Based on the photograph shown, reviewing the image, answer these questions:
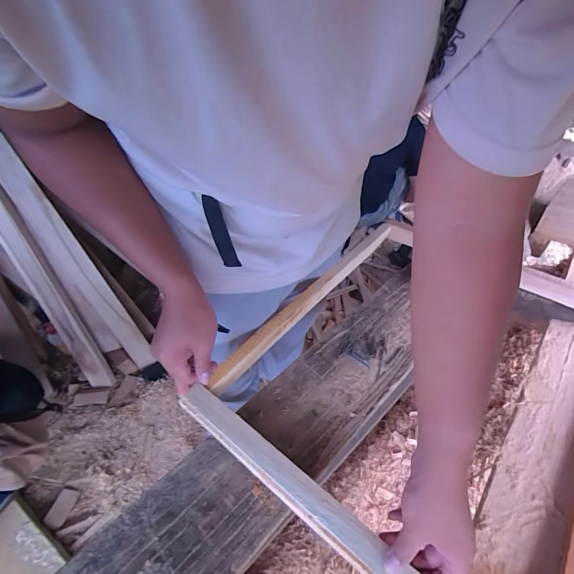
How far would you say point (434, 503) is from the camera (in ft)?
0.990

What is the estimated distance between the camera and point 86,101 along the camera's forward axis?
25.0cm

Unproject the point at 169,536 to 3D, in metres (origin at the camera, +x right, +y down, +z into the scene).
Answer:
(-0.146, 0.311, 0.386)

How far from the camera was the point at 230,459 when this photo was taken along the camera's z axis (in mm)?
450

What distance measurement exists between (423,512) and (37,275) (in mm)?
1244

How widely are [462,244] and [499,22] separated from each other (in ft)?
0.493

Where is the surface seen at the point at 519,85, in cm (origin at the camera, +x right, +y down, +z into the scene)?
(15.5, -13.2, 22.3)

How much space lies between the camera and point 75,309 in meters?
1.137

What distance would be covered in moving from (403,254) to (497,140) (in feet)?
5.053

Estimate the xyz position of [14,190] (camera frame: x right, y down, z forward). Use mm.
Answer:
(-796, -274, 1006)

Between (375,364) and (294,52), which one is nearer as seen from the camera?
(294,52)

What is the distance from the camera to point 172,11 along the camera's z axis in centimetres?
19.4

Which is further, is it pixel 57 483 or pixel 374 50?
pixel 57 483

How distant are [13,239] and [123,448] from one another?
733mm

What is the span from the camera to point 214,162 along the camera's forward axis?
0.290m

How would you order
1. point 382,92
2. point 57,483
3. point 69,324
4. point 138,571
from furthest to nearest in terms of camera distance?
point 69,324, point 57,483, point 138,571, point 382,92

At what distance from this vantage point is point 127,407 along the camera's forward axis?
3.692 ft

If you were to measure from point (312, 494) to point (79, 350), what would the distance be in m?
1.077

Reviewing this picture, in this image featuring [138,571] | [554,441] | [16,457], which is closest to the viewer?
[138,571]

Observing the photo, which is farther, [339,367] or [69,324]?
[69,324]

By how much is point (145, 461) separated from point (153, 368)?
32.4cm

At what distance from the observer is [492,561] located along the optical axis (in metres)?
0.368

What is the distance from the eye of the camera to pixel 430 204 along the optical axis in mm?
304
